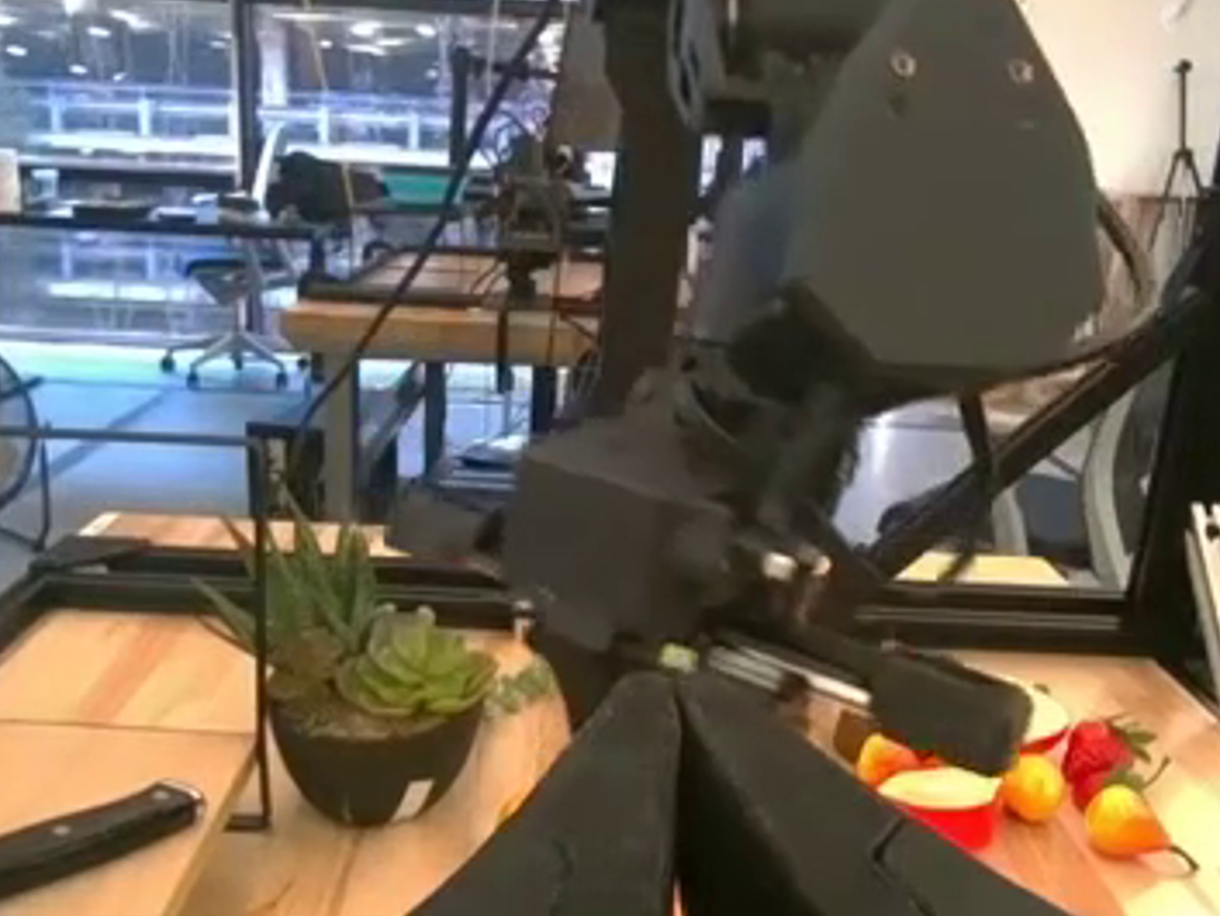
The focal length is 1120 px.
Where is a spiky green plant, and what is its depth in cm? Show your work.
Pixel: (374, 672)
Endpoints: (265, 565), (431, 727)
Apparent size = √((431 - 265)² + (727 - 565)²) = 232 px
Actual size ≈ 10.7 cm
Depth = focal length · actual size / apparent size = 1120 · 10.7 / 232 = 51.7 cm
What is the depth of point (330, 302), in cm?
194.6
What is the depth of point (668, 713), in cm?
9.4
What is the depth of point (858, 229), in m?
0.217
